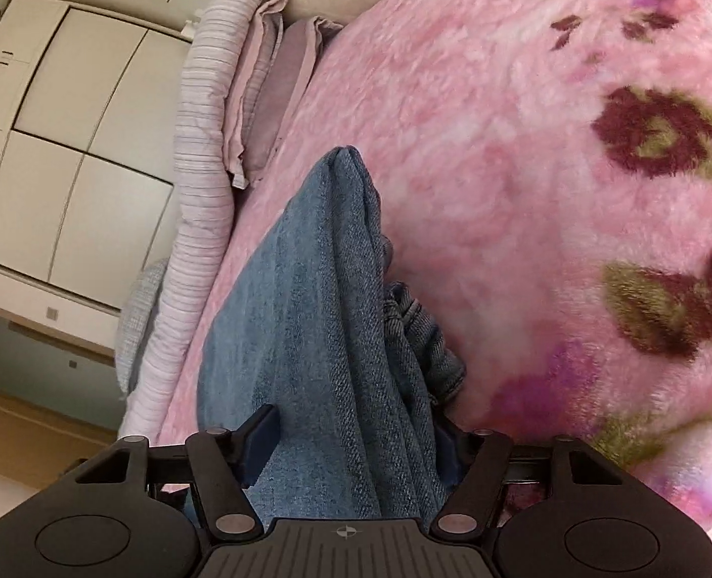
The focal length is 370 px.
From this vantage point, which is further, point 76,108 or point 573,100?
point 76,108

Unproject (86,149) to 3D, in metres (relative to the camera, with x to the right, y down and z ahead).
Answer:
(-1.524, -0.844, 1.660)

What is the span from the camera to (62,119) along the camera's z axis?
1.527 meters

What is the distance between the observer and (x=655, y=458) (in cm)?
7.2

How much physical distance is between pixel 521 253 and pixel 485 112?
100 millimetres

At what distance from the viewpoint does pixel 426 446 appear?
0.100m

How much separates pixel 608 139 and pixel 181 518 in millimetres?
171

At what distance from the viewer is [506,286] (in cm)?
14.1

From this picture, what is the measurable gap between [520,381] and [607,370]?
3.4 centimetres

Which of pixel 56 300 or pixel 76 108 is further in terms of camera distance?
pixel 56 300

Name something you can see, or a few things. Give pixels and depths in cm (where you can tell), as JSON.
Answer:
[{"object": "flowered blanket", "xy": [524, 177], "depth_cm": 15.0}, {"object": "white wardrobe", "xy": [69, 152], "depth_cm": 161.6}, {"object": "jeans", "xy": [307, 303]}]

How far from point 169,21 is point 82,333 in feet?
6.529

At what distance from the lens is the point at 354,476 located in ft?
0.294

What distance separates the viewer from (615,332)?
0.310 feet

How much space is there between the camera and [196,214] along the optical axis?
2.473 feet

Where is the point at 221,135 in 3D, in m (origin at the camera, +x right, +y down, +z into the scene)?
(-0.276, -0.326, 0.712)

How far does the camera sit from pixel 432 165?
0.737 ft

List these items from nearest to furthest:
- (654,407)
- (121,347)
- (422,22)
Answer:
(654,407)
(422,22)
(121,347)
